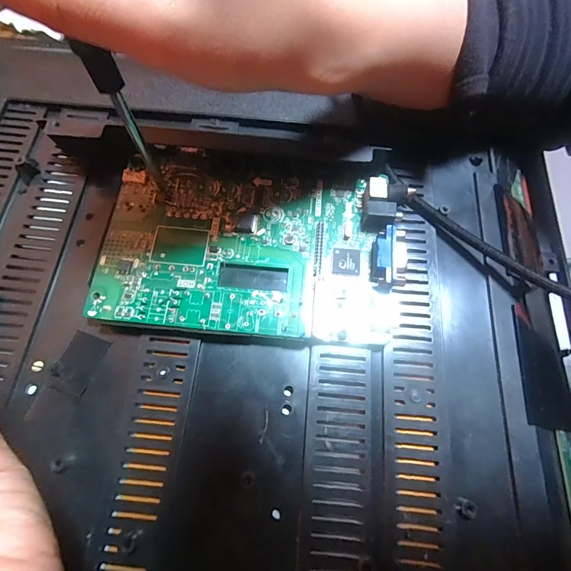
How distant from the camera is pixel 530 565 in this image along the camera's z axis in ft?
0.46

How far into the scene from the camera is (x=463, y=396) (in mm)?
162

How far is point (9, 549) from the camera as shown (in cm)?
9.9

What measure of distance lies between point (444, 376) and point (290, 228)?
10.5 cm

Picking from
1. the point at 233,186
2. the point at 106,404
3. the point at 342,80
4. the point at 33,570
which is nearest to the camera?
the point at 33,570

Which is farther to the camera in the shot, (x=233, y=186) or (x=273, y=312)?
(x=233, y=186)

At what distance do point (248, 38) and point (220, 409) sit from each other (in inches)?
5.67

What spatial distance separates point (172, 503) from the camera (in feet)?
0.48

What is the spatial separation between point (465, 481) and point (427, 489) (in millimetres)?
18

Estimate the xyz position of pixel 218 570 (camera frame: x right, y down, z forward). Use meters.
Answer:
(-0.026, 0.111, 0.135)

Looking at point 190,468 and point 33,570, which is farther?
point 190,468

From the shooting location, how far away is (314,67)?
0.13 m

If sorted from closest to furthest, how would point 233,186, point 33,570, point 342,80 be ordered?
point 33,570
point 342,80
point 233,186

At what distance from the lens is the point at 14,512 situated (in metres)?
0.10

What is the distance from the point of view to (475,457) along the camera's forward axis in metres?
0.15

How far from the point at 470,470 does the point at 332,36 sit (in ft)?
0.60

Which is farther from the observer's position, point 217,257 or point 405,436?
point 217,257

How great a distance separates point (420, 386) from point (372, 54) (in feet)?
0.47

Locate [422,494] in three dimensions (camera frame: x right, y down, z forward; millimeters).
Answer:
(59, 89, 148)

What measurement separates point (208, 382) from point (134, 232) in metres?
0.09

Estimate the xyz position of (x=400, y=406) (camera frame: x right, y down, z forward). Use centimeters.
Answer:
(5.3, 5.6, 16.1)

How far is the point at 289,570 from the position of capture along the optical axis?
13.8 cm

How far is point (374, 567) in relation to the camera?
13.9 centimetres
